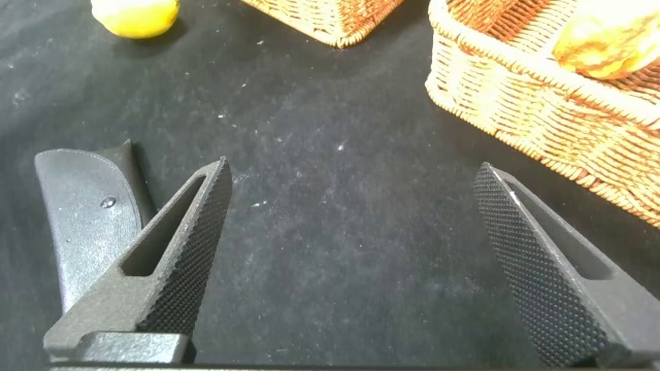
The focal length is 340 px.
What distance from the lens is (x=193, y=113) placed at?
30.7cm

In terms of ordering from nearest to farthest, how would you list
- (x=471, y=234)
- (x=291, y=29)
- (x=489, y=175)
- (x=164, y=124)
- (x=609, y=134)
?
(x=489, y=175), (x=609, y=134), (x=471, y=234), (x=164, y=124), (x=291, y=29)

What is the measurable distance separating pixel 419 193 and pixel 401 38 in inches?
5.95

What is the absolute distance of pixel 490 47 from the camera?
17.9 centimetres

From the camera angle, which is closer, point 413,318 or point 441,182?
point 413,318

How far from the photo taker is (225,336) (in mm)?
208

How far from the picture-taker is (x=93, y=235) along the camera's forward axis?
0.226m

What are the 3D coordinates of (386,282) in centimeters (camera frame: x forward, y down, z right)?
(20.1, 5.6, 3.5)

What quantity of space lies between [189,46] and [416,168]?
281 millimetres

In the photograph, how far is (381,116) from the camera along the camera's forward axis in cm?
25.8

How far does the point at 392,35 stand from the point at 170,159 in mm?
222

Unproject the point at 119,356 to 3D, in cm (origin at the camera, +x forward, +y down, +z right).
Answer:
(6.2, 3.1, -3.9)

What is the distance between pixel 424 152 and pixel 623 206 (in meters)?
0.116

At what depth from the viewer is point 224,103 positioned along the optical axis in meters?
0.305

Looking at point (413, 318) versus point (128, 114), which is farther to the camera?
point (128, 114)

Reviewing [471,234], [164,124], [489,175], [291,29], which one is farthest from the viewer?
[291,29]

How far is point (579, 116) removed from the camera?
0.557 feet

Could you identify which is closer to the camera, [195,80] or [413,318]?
[413,318]

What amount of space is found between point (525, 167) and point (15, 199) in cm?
42.9

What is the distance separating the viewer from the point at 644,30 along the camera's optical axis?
0.576 feet

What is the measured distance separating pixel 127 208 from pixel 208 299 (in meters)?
0.090

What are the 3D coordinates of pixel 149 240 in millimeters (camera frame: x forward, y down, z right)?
(88, 14, -47)

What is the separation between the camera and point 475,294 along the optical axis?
0.187 metres
